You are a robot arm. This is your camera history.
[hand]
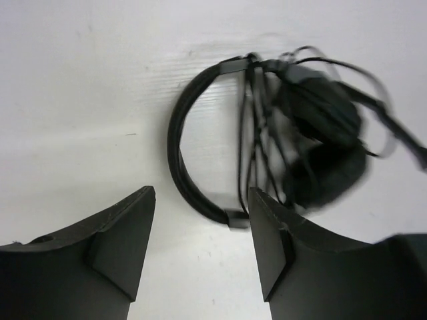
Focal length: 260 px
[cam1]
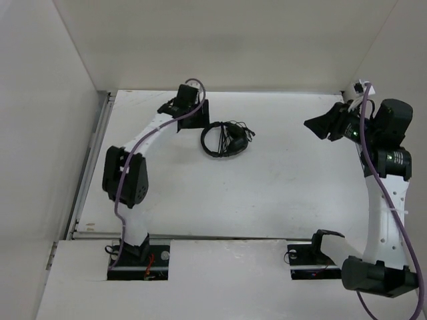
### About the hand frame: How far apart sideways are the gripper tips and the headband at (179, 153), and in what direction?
Something like 2.8 centimeters left.

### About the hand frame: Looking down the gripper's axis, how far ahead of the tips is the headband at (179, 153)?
I'd say 8.0 centimeters.

